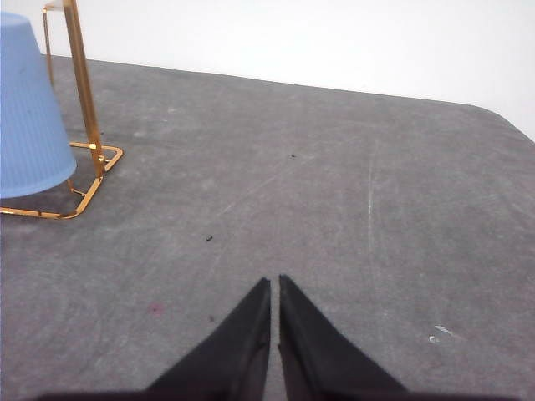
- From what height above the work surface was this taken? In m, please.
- around 0.205 m
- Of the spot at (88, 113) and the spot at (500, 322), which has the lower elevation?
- the spot at (500, 322)
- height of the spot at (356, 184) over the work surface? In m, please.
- around 0.000 m
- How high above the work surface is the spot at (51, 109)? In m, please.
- around 0.091 m
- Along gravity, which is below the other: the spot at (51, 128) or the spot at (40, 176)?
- the spot at (40, 176)
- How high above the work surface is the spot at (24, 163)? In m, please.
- around 0.063 m
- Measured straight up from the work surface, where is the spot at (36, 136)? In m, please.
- around 0.079 m
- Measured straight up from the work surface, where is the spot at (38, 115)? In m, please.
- around 0.091 m
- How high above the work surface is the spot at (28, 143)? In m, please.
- around 0.076 m
